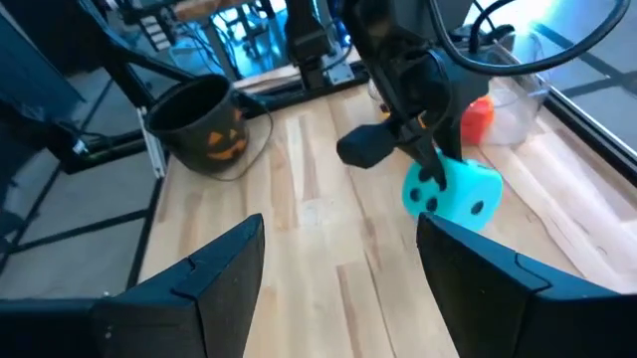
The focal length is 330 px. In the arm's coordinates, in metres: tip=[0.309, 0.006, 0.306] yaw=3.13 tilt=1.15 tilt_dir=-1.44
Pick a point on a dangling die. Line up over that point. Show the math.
Dangling die: pixel (450, 195)
Going straight down, the gripper lands: below the image
Error right in the image ~ 0.074 m
Error up in the image ~ 0.161 m
Image right, in the arm's axes = (cos(yaw), sin(yaw)) = (cos(3.13), sin(3.13)) = (-1.000, 0.012)
Image up, in the arm's axes = (-sin(yaw), cos(yaw)) = (-0.012, -1.000)
Move = error right * image right + error up * image up = 0.074 * (-1.000, 0.012) + 0.161 * (-0.012, -1.000) = (-0.076, -0.160) m
New position = tip + move = (0.309, 0.006) + (-0.076, -0.160) = (0.233, -0.154) m
Length of the move = sqrt((-0.076)**2 + (-0.160)**2) = 0.177 m
Lined up to begin with (within 0.02 m)? 0.177 >= 0.02, so no
